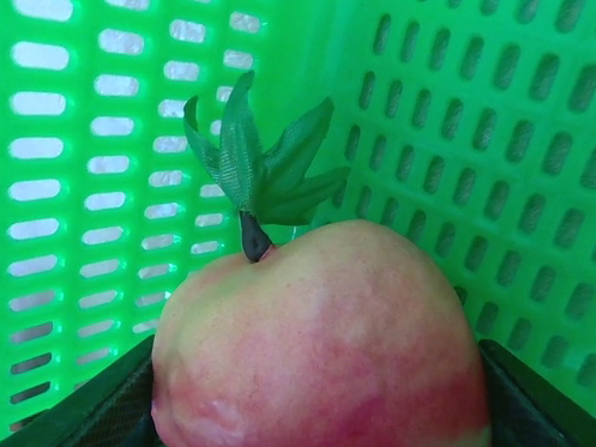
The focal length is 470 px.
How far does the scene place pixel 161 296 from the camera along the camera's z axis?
11.0 cm

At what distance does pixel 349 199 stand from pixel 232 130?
3.1 cm

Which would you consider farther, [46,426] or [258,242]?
[258,242]

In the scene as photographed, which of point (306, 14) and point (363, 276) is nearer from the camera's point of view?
point (363, 276)

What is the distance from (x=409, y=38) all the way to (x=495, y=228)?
0.133 ft

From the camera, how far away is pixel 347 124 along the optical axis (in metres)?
0.102

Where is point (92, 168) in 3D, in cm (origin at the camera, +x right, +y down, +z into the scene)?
(-3.7, -1.0, 8.7)

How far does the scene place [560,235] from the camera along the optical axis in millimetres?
83

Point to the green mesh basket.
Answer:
[560,98]

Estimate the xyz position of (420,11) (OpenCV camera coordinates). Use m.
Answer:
(0.024, -0.041, 0.088)

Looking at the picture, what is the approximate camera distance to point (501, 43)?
0.266 feet

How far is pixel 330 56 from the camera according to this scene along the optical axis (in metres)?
0.101

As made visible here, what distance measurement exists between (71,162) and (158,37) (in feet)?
0.089

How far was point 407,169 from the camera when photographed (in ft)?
0.317

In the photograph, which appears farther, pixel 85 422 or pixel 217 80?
pixel 217 80

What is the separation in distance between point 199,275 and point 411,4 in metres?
0.068

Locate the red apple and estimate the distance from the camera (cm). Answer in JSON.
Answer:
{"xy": [320, 362], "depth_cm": 7.2}

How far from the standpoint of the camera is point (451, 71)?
8.7cm

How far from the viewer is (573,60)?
2.98 inches
